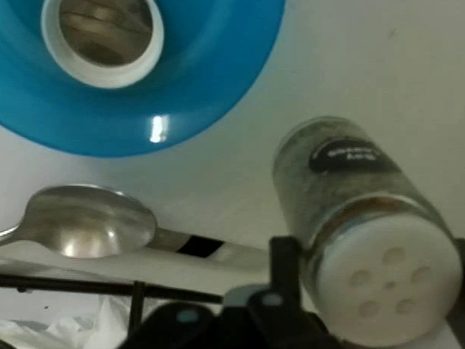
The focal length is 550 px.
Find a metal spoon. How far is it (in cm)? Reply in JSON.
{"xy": [84, 219], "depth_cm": 24.4}
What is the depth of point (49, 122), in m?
0.201
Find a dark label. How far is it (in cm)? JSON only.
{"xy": [342, 153], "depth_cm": 18.5}
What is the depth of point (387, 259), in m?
0.147
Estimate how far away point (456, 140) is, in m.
0.277
